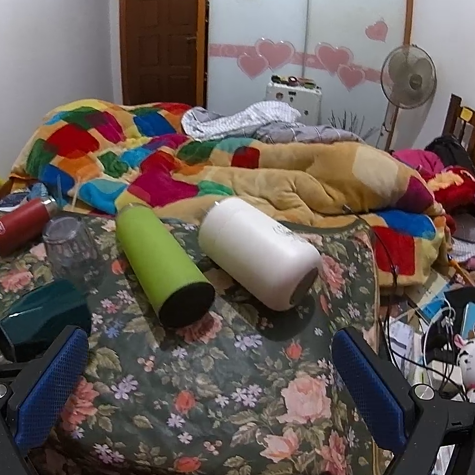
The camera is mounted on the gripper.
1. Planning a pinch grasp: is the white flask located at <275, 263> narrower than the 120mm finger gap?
yep
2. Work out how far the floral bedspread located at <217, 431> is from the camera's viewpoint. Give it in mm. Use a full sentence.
The z-distance from the camera to the floral bedspread located at <217, 431> is 224mm.
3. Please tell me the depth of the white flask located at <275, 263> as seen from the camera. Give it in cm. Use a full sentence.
The estimated depth of the white flask located at <275, 263> from the camera is 28.1cm.
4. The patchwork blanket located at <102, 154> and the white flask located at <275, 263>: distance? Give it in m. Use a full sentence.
The vector from the patchwork blanket located at <102, 154> to the white flask located at <275, 263> has a length of 0.719m.
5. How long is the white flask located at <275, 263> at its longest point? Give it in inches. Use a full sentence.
The maximum extent of the white flask located at <275, 263> is roughly 5.6in.
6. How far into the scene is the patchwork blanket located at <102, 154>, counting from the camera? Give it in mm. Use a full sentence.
In this image, the depth of the patchwork blanket located at <102, 154> is roughly 812mm.
